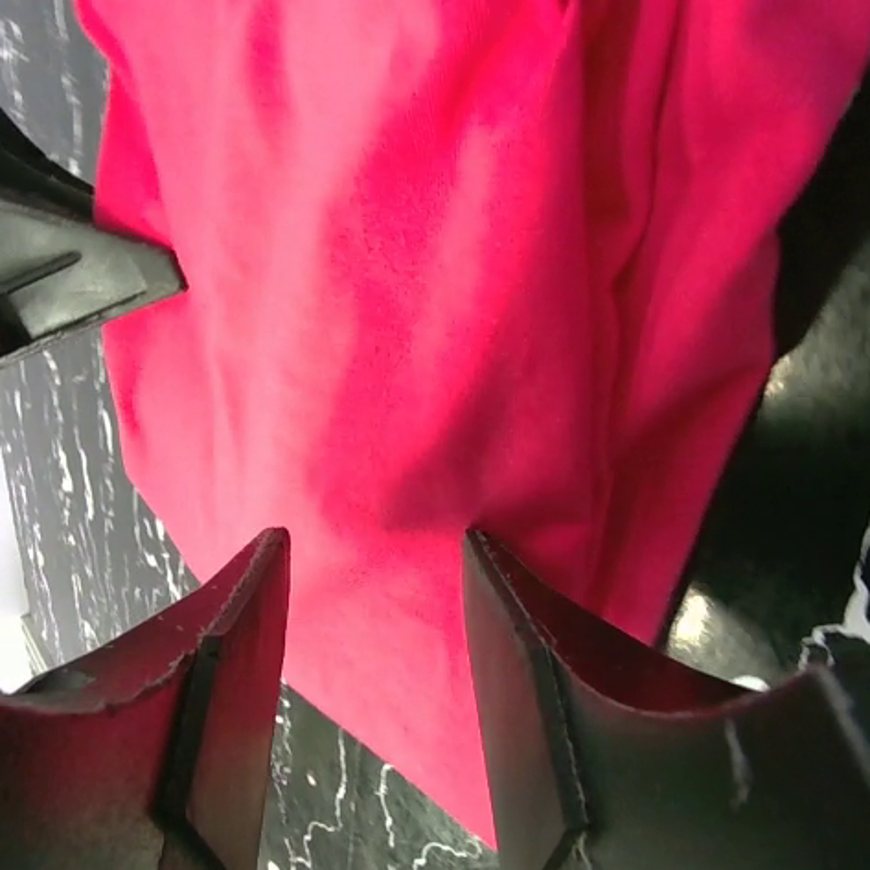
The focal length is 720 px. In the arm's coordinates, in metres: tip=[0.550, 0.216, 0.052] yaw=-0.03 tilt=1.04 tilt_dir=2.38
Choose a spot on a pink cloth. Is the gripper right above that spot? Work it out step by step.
Pink cloth: at (468, 228)
Spot straight below the gripper: (393, 537)
Gap right in the image ≈ 0.021 m
Gap up in the image ≈ 0.062 m
Image right, in the arm's axes = (cos(yaw), sin(yaw)) = (cos(-0.03), sin(-0.03)) = (1.000, -0.030)
Image up, in the arm's axes = (-sin(yaw), cos(yaw)) = (0.030, 1.000)
Move = gap right × image right + gap up × image up = 0.021 × (1.000, -0.030) + 0.062 × (0.030, 1.000) = (0.023, 0.061) m
Goal = tip + move = (0.550, 0.216) + (0.023, 0.061) = (0.573, 0.277) m
Distance to move = √(0.023² + 0.061²) = 0.065 m
Lined up (within 0.02 m)? 0.065 ≥ 0.02, so no
